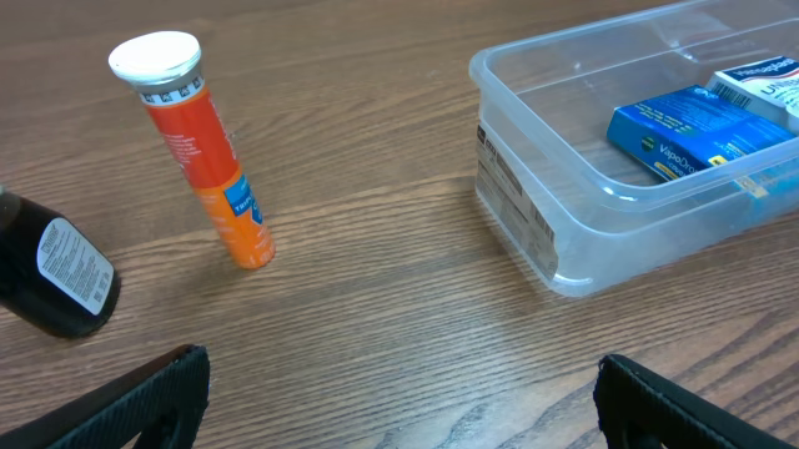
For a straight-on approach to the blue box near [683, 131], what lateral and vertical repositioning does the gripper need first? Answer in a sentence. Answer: Getting the TCP in line with the blue box near [683, 131] takes 196mm right and 8mm up.
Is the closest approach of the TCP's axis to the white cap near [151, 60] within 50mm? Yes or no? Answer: No
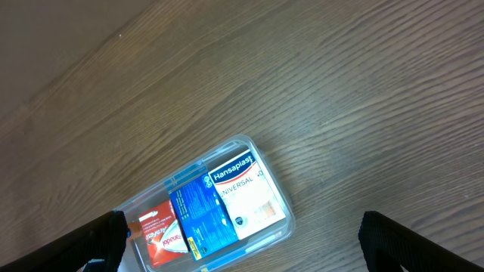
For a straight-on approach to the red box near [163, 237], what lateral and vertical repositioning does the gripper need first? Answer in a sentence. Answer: Getting the TCP in line with the red box near [163, 237] takes 124mm left and 242mm down.
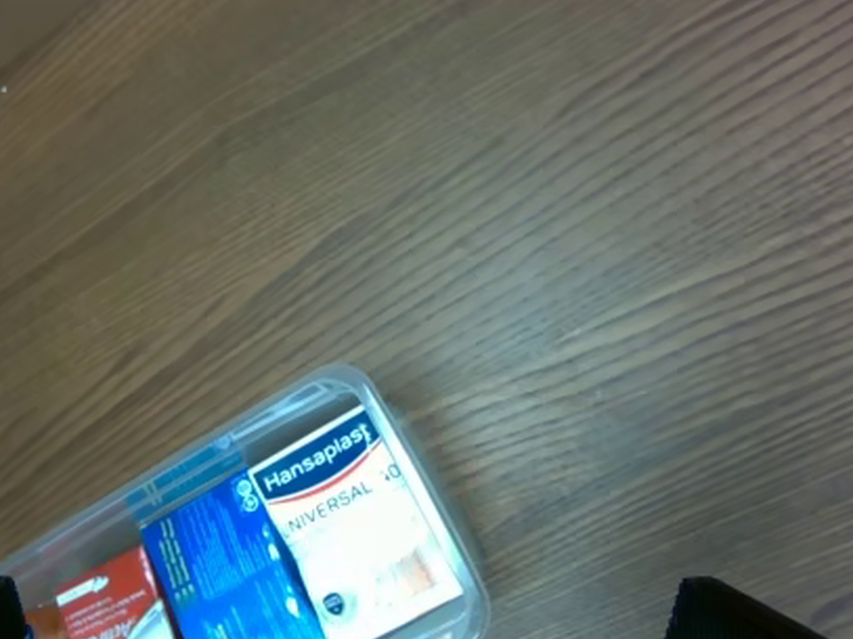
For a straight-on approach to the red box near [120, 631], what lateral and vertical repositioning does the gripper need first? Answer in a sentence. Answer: Getting the TCP in line with the red box near [120, 631] takes 127mm left and 233mm down.
